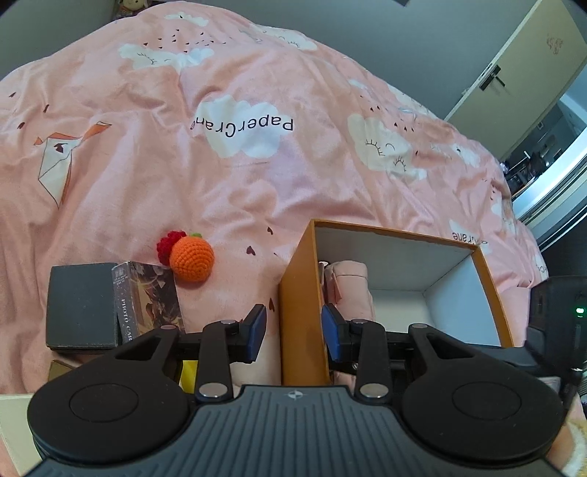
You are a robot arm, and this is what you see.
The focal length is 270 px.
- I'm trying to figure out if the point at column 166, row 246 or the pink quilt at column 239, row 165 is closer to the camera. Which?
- the point at column 166, row 246
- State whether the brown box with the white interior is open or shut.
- Open
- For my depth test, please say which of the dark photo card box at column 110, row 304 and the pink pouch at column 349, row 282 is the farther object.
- the pink pouch
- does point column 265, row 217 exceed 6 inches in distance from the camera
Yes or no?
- yes
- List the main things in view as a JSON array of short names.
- ["pink bedding", "orange crochet ball", "dark box", "dark patterned box", "brown box with white interior", "pink item", "black gripper", "door"]
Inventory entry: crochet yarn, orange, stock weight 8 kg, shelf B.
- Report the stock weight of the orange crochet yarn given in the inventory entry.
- The stock weight of the orange crochet yarn is 8 kg.
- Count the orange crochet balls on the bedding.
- One
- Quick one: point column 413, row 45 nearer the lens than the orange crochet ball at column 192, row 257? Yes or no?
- no
